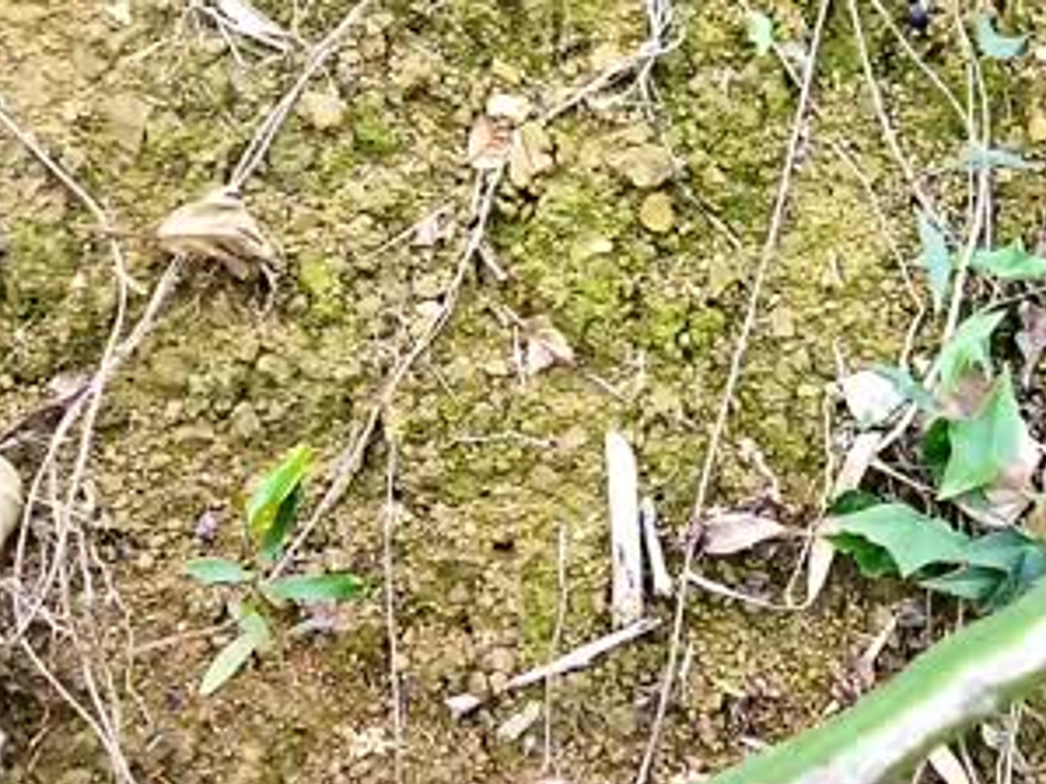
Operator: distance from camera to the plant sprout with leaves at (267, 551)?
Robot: 92.7 centimeters
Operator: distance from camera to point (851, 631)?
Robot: 93.9 centimeters
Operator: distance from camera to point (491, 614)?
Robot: 93.4 centimeters
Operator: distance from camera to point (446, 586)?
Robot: 93.6 centimeters
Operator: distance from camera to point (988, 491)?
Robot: 94.3 centimeters
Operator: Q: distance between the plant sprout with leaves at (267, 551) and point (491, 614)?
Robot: 6.3 centimeters
